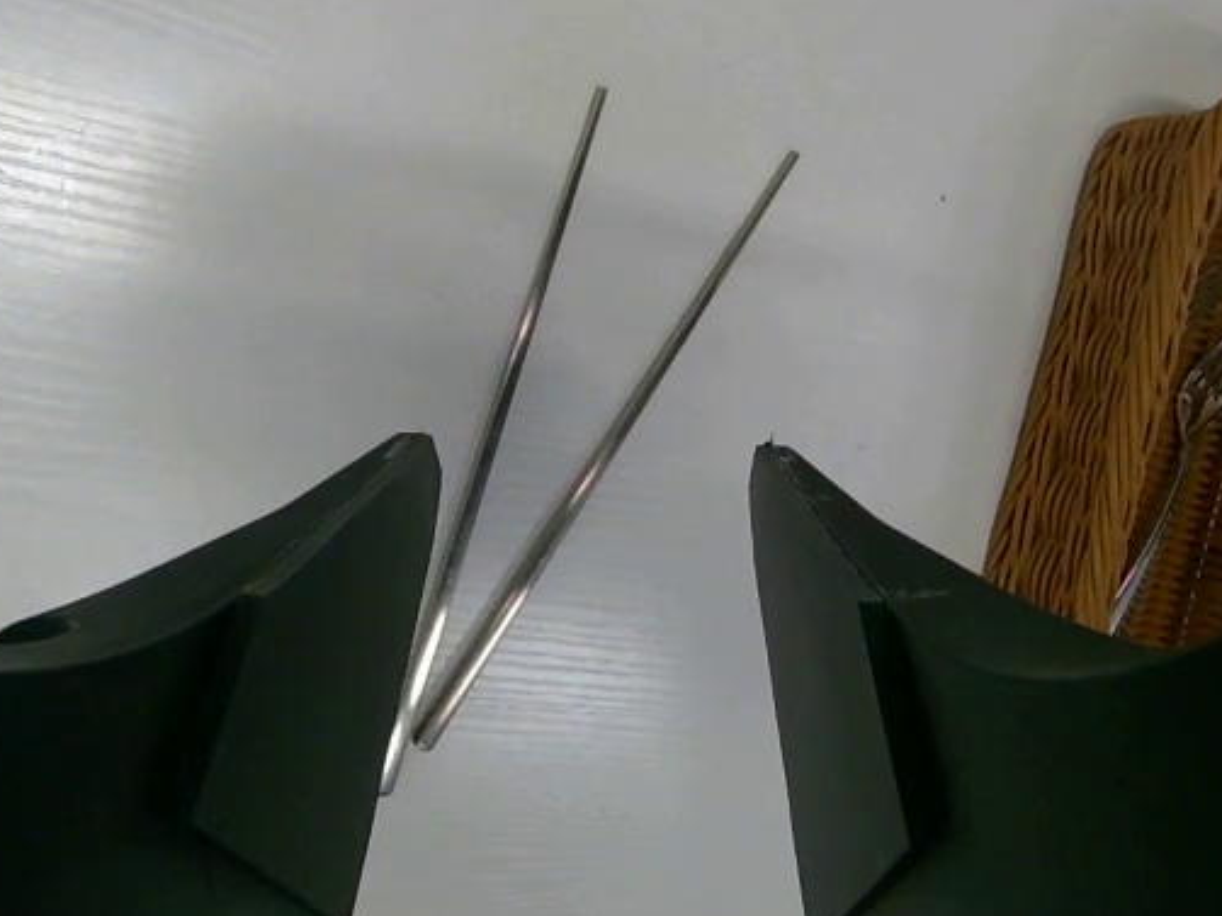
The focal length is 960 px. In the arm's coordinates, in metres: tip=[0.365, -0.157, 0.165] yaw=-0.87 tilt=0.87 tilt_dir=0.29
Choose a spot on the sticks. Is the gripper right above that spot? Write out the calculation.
Sticks: at (608, 448)
Going straight down, the gripper lands at: (392, 357)
Gap right in the picture ≈ 0.071 m
Gap up in the picture ≈ -0.032 m
Picture right, in the arm's axes = (cos(yaw), sin(yaw)) = (cos(-0.87), sin(-0.87)) = (0.645, -0.764)
Picture up, in the arm's axes = (-sin(yaw), cos(yaw)) = (0.764, 0.645)
Move = gap right · picture right + gap up · picture up = 0.071 · (0.645, -0.764) + (-0.032) · (0.764, 0.645) = (0.021, -0.075) m
New position = tip + move = (0.365, -0.157) + (0.021, -0.075) = (0.386, -0.232) m
Distance to move = √(0.021² + (-0.075)²) = 0.078 m
Lined up (within 0.02 m)? 0.078 ≥ 0.02, so no
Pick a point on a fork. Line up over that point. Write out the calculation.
Fork: at (1208, 404)
Going straight down, the gripper lands at: (392, 357)
Gap right in the picture ≈ 0.353 m
Gap up in the picture ≈ -0.032 m
Picture right, in the arm's axes = (cos(yaw), sin(yaw)) = (cos(-0.87), sin(-0.87)) = (0.645, -0.764)
Picture up, in the arm's axes = (-sin(yaw), cos(yaw)) = (0.764, 0.645)
Move = gap right · picture right + gap up · picture up = 0.353 · (0.645, -0.764) + (-0.032) · (0.764, 0.645) = (0.203, -0.290) m
New position = tip + move = (0.365, -0.157) + (0.203, -0.290) = (0.568, -0.447) m
Distance to move = √(0.203² + (-0.290)²) = 0.354 m
Lined up to begin with (within 0.02 m)? 0.354 ≥ 0.02, so no
